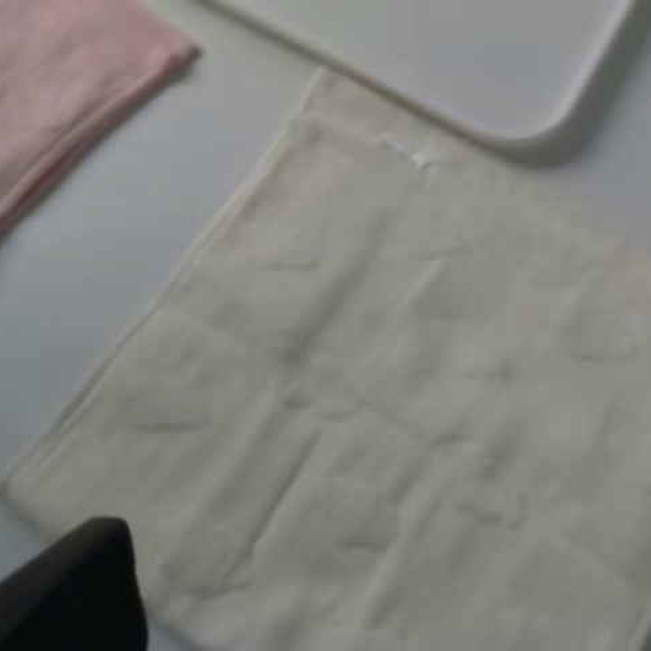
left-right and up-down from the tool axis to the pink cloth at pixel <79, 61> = Left 175 millimeters, up 42 millimeters.
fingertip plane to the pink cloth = 328 millimeters.
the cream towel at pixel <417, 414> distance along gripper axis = 213 millimeters.
